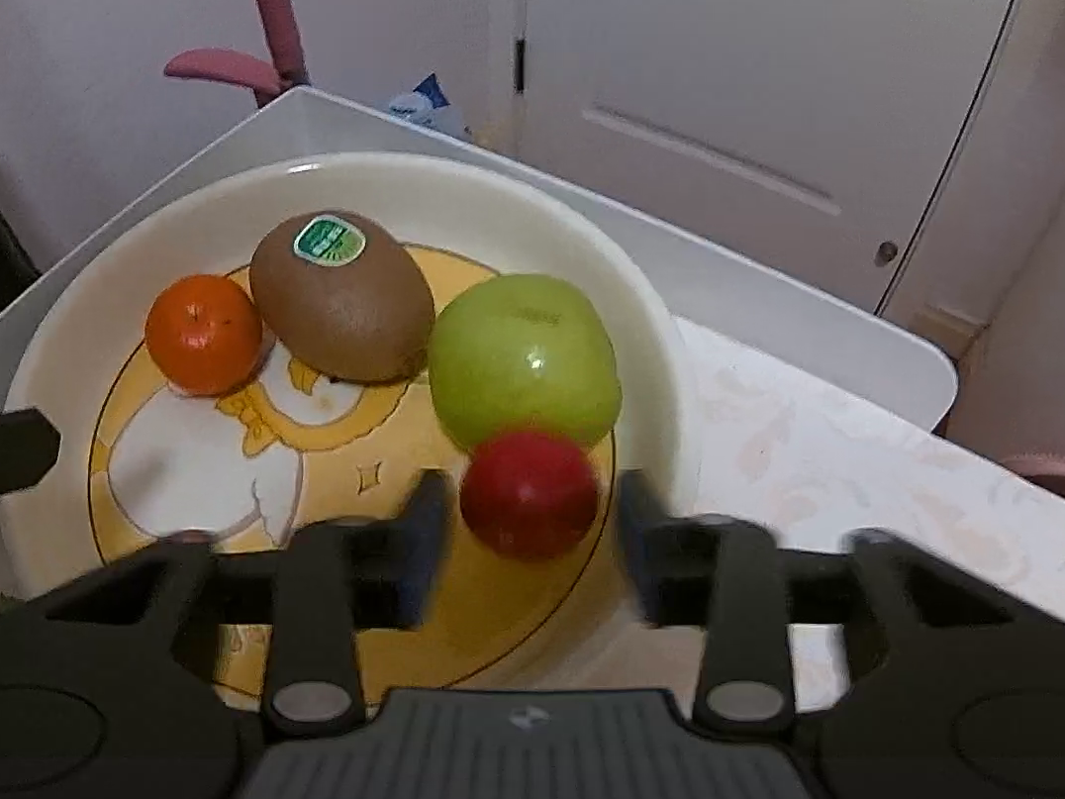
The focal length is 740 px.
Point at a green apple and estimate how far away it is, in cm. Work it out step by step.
Position in the image: (518, 353)
Edge pixels: (429, 363), (615, 360)
Size in pixels = sqrt((615 - 429)^2 + (363 - 360)^2) = 186 px
Real size ≈ 4.8 cm
Distance = focal length * real size / size in pixels = 740 * 4.8 / 186 = 19.1 cm
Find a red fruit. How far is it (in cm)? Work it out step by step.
Position in the image: (529, 488)
Edge pixels: (529, 432), (529, 559)
Size in pixels = 559 - 432 = 127 px
Real size ≈ 2.4 cm
Distance = focal length * real size / size in pixels = 740 * 2.4 / 127 = 14.0 cm
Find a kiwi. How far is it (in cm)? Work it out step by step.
Position in the image: (337, 287)
Edge pixels: (291, 353), (399, 245)
Size in pixels = sqrt((399 - 291)^2 + (353 - 245)^2) = 153 px
Real size ≈ 4.6 cm
Distance = focal length * real size / size in pixels = 740 * 4.6 / 153 = 22.2 cm
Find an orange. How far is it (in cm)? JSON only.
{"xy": [205, 327], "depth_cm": 20.1}
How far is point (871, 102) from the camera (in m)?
0.99
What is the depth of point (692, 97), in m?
1.17
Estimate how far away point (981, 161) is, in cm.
94.5
